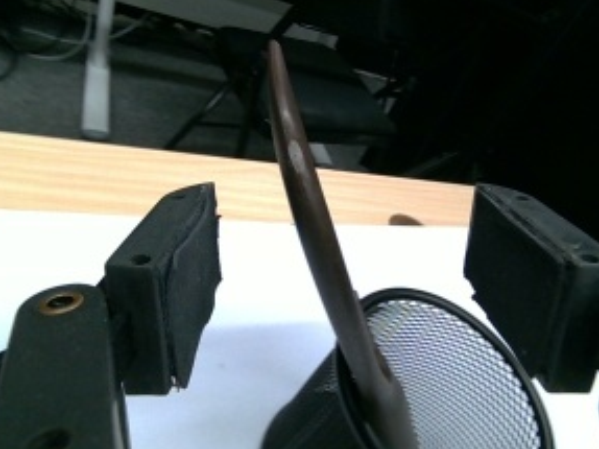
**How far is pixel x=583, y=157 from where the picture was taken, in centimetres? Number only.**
116.1

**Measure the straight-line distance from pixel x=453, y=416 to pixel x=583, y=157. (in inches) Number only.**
47.5

